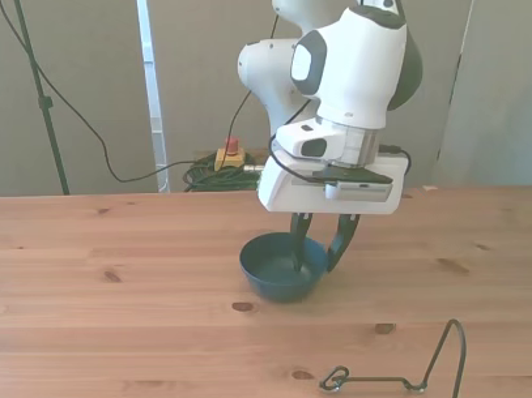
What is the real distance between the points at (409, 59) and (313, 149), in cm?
19.8
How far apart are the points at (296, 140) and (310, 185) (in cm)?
6.8
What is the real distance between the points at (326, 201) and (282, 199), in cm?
6.1
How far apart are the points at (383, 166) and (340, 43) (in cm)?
17.1
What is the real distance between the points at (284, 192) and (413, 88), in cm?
23.2
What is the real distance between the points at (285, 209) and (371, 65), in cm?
19.9
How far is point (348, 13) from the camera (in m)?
0.585
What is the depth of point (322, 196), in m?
0.666
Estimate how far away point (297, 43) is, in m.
0.677
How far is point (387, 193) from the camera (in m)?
0.689
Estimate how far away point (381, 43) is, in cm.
56.7
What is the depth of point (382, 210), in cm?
70.0
